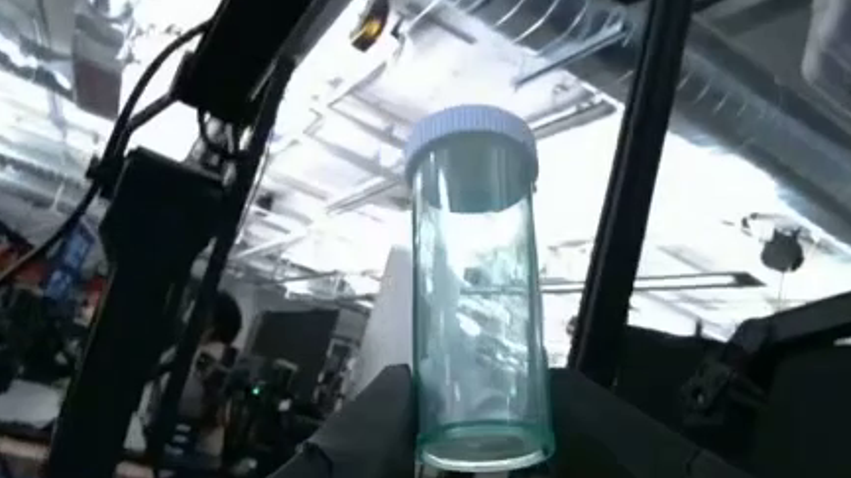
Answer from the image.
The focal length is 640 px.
What is the maximum extent of the small bottle (cm)? About 6.3 cm
Tell me if the small bottle would slide into a 0.9 cm opening without touching the sides. No
